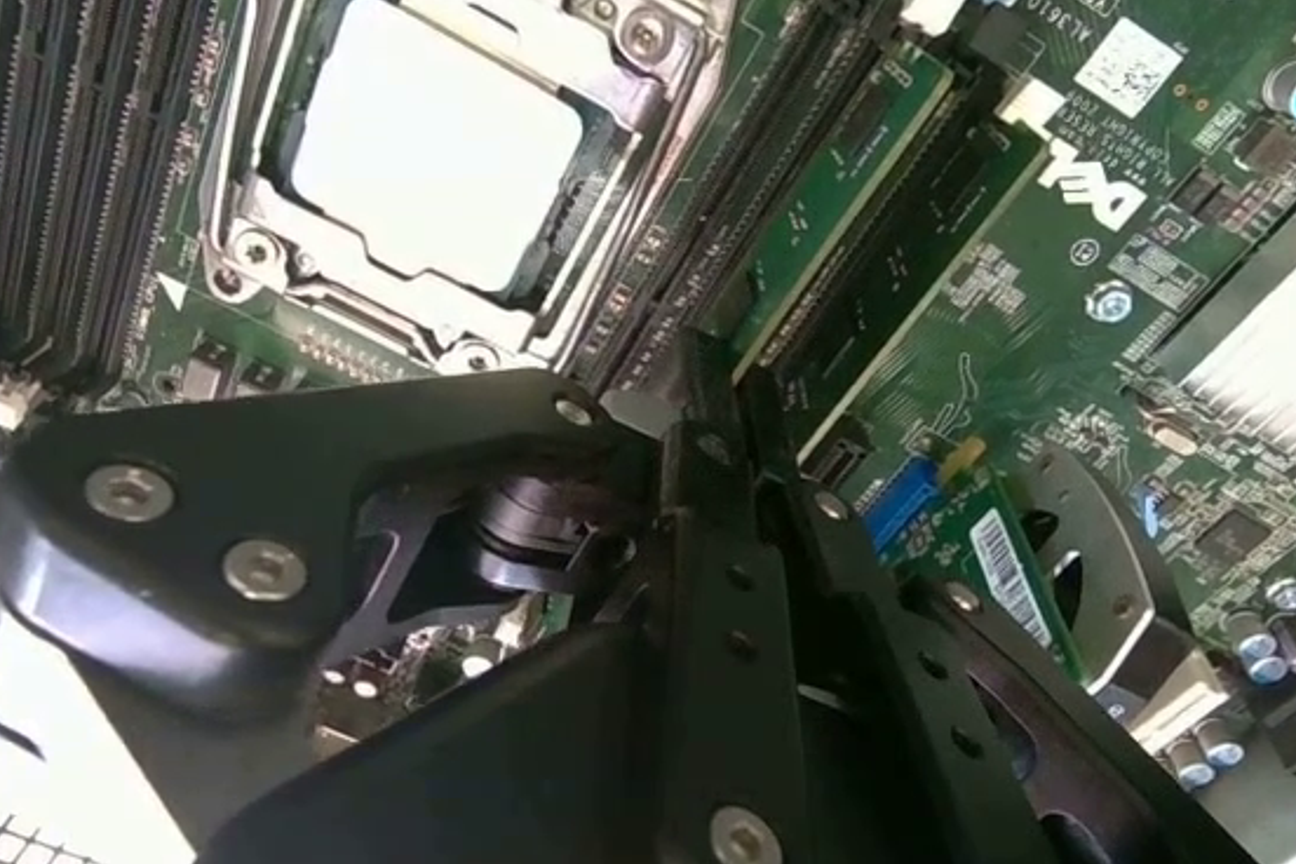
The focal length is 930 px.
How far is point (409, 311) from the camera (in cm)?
18.0
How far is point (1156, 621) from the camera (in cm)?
12.9
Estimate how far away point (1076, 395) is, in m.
0.18
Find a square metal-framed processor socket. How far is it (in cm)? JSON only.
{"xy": [466, 102], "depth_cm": 15.6}
